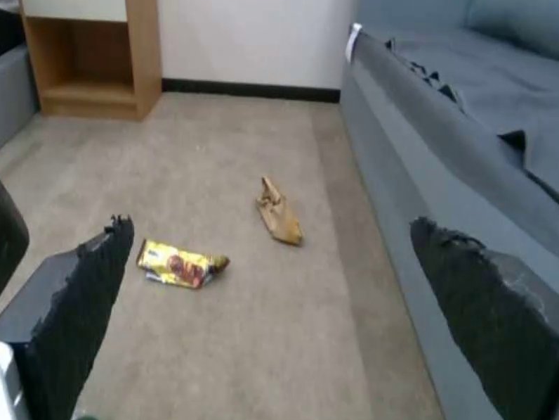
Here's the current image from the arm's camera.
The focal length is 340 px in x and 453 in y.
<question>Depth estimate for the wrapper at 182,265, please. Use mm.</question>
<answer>745 millimetres.</answer>
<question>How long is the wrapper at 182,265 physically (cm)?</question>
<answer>17.8 centimetres.</answer>
